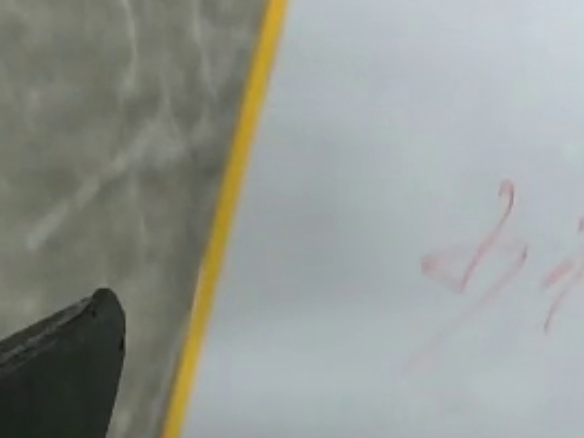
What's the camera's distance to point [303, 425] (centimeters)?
37.1 cm

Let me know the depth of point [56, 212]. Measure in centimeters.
40.3 cm

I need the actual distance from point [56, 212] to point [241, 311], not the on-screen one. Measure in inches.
4.6 in

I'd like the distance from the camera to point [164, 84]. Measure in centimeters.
43.0 cm

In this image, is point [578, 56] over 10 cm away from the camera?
Yes

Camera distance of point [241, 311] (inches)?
13.1 in

